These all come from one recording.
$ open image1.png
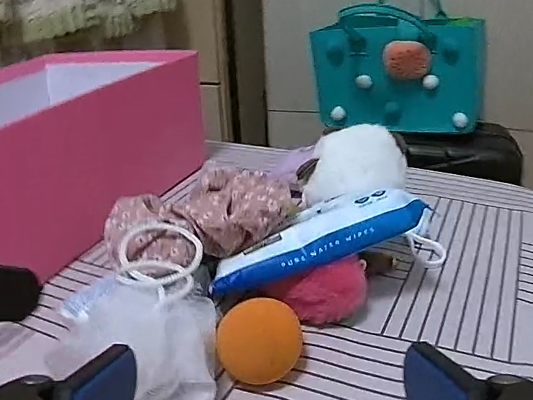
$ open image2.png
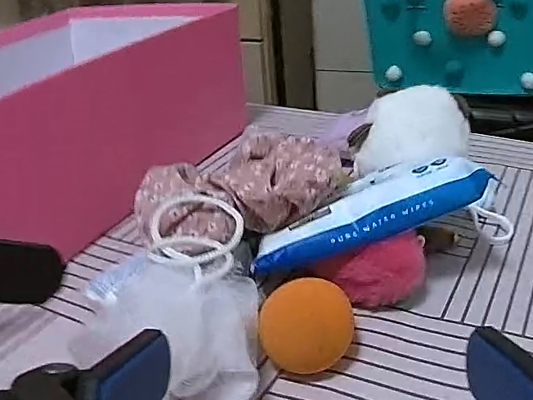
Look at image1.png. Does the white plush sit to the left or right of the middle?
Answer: Right
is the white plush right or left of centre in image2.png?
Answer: Right
